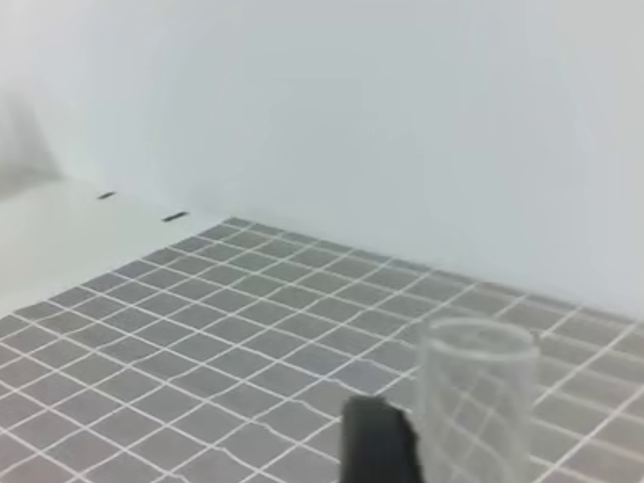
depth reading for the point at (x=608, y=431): 67.0cm.
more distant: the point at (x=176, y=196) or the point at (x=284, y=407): The point at (x=176, y=196).
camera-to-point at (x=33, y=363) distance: 80.5cm.
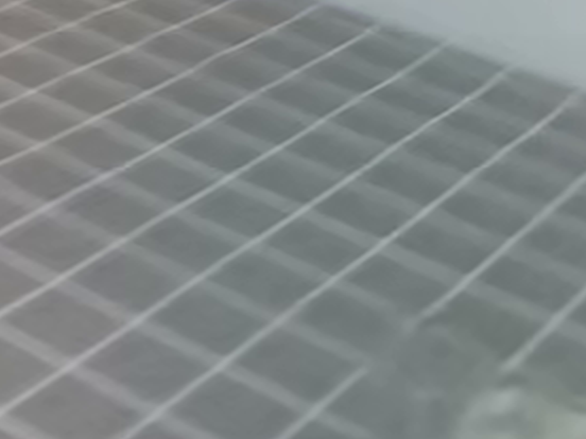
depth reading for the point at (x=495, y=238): 63.1cm.
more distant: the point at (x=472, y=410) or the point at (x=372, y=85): The point at (x=372, y=85).
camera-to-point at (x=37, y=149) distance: 68.0cm.
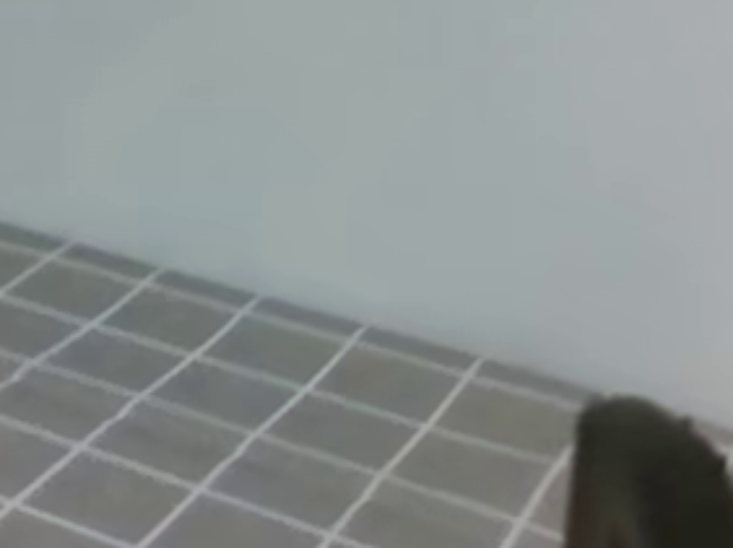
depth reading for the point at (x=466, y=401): 60.3cm.
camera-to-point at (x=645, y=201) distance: 58.3cm.
